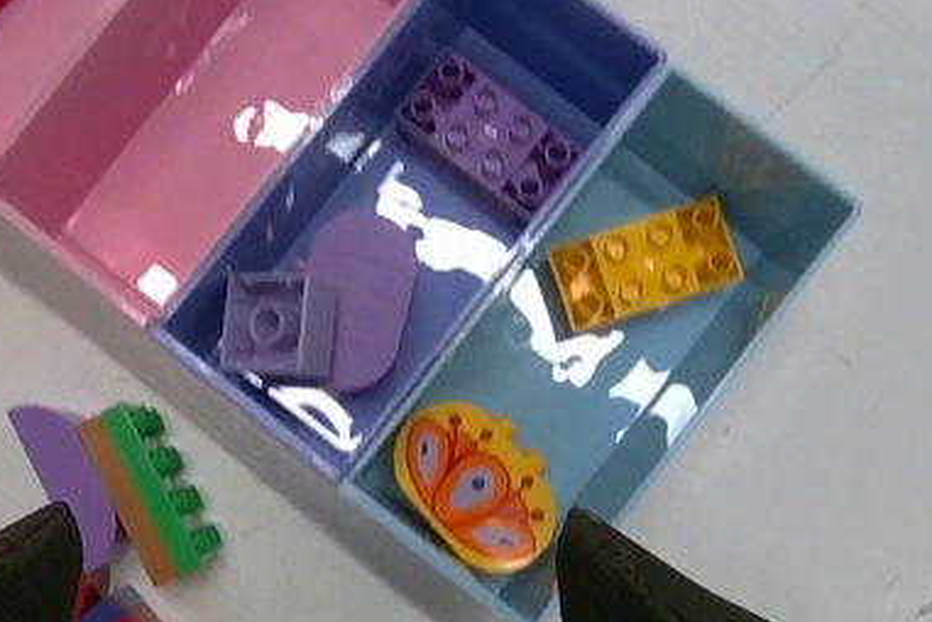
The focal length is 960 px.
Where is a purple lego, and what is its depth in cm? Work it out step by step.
Location: (461, 113)
Endpoints: (460, 171), (516, 99)
Size in the image = sqrt((516 - 460)**2 + (171 - 99)**2) = 91 px
Real size ~ 3.3 cm
Depth = focal length * real size / size in the image = 960 * 3.3 / 91 = 34.8 cm
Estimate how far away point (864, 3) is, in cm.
36.6
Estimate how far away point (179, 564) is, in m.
0.333
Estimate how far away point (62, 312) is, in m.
0.370
